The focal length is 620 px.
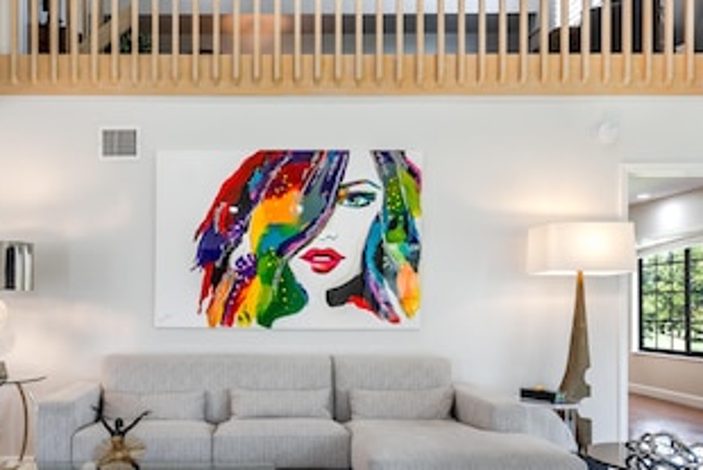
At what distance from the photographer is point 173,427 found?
10.4 feet

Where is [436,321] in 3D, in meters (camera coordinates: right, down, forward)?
(0.54, 0.60, 4.32)

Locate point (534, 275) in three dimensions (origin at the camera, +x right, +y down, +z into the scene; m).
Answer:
(1.19, 0.31, 4.50)

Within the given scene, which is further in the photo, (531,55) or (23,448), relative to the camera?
(531,55)

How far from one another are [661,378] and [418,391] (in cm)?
556

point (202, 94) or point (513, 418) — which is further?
point (202, 94)

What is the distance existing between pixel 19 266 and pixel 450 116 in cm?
299

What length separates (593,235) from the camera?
391cm

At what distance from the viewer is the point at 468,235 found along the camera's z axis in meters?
4.43

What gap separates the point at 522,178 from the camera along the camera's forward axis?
4.55m

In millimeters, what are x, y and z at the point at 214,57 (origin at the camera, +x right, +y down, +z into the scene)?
(-942, -1158, 4130)

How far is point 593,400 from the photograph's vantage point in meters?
4.50

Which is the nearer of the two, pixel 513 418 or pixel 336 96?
pixel 513 418

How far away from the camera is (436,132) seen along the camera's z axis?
4473mm

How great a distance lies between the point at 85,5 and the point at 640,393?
7.88 meters

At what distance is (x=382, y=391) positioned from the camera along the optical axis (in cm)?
384

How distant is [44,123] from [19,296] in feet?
3.92

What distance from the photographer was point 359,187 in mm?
4285

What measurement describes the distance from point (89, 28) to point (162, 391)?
274cm

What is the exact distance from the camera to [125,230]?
159 inches

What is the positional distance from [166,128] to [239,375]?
1.75 metres
